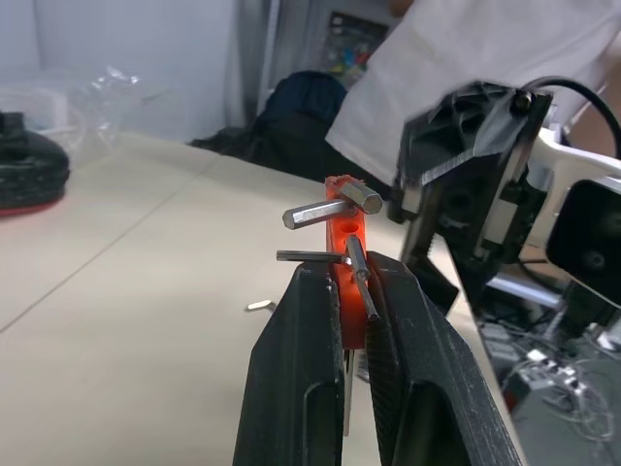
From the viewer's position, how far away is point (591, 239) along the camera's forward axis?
14.9 cm

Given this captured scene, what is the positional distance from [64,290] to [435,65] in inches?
23.97

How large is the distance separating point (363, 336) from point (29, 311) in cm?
31.3

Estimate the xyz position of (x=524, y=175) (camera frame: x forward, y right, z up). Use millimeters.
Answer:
(157, 88, 25)

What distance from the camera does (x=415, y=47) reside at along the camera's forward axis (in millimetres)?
637

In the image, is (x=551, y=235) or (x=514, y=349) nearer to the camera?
(x=551, y=235)

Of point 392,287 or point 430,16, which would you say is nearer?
point 392,287

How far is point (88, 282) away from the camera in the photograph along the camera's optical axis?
13.14 inches

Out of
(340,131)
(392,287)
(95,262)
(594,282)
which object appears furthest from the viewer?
(340,131)

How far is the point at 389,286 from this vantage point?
7.7 centimetres

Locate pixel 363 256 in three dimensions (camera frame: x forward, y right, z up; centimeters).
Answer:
(8.8, 1.2, -0.5)

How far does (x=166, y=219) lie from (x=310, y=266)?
0.409 m

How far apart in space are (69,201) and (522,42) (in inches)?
26.59

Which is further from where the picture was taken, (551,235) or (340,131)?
(340,131)

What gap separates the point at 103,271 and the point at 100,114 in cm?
34.6

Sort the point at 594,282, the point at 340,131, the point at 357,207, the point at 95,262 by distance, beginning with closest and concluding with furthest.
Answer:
the point at 357,207, the point at 594,282, the point at 95,262, the point at 340,131

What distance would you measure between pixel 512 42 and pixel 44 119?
69.3 centimetres

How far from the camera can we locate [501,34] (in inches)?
23.06

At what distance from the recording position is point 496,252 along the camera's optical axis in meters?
0.170

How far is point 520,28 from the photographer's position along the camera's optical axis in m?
0.579

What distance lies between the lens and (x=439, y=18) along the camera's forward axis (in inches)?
23.98

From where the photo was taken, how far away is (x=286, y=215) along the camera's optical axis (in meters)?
0.097

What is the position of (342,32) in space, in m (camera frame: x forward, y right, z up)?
(1.208, 0.098, 0.645)
